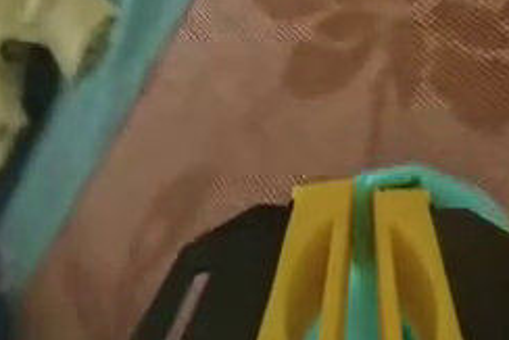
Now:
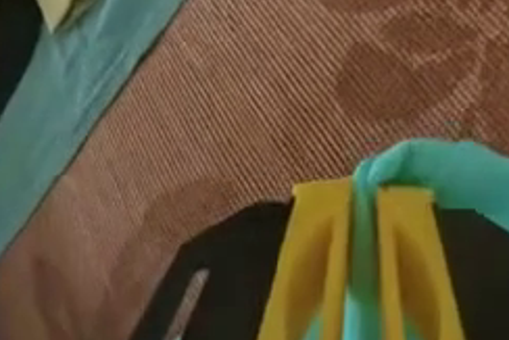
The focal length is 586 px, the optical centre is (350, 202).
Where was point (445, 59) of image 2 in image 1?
[360, 41]
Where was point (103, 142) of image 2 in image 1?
[115, 158]
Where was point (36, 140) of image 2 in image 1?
[62, 168]
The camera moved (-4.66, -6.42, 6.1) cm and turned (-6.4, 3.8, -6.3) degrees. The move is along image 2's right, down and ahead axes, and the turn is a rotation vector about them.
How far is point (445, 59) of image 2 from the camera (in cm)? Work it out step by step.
In image 1: (360, 41)
Lens distortion: small
With the camera's turn undone = (360, 41) rotated by (6.4, -3.8, 6.3) degrees = (343, -32)
Disparity in x = 343 - 445 = -102 px
Pixels from centre = 343 - 350 = -7 px
Depth = (focal length · move right - pixels from centre · move ahead) / disparity = (586 · (-4.66) - (-7) · 6.1) / (-102) = (-2730.76 - (-42.7)) / (-102) = -2688.06 / (-102) = 26.4 cm
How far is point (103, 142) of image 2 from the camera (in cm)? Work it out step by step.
In image 1: (115, 158)
Lens distortion: too large to triangulate
Depth ≈ 34.8 cm
